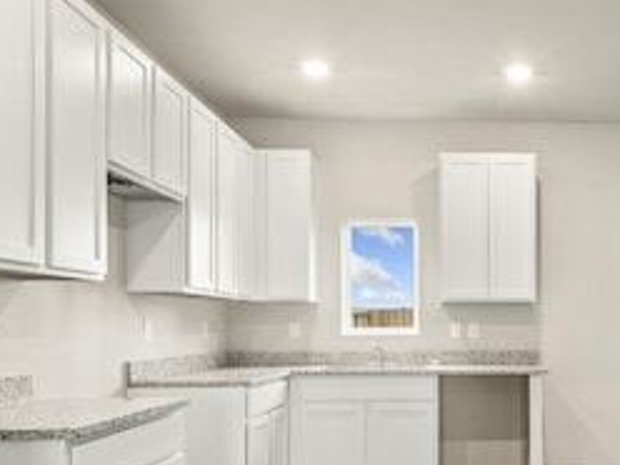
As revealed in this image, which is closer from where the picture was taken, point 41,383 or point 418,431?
point 41,383

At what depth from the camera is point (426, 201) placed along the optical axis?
5.54 metres

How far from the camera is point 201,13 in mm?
4020

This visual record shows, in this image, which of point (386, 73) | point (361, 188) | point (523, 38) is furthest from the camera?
point (361, 188)

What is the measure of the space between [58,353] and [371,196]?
2.81 meters

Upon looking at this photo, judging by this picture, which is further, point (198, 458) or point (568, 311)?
point (568, 311)

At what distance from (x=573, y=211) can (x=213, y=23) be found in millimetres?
2894

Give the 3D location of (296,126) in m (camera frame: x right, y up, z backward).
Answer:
(-0.05, 0.80, -5.84)

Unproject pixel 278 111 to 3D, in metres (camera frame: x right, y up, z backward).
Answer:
(-0.17, 0.87, -5.64)

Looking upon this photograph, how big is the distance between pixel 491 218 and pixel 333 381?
1.63 m

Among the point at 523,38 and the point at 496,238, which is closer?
the point at 523,38

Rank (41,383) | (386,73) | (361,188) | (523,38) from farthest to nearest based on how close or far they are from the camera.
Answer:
(361,188) → (386,73) → (523,38) → (41,383)

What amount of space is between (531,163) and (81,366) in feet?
10.6

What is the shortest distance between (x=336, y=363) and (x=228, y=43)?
94.6 inches

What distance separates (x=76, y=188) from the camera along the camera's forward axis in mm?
2942

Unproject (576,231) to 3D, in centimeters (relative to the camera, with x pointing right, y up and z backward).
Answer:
(205, 3, -530)

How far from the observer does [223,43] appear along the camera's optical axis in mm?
4390

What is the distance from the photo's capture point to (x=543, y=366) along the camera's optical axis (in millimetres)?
5205

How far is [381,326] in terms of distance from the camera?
5.53 meters

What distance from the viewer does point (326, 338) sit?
5.60 metres

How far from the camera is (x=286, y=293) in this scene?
17.4 ft

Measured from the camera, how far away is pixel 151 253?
413 centimetres

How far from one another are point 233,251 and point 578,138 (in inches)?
108
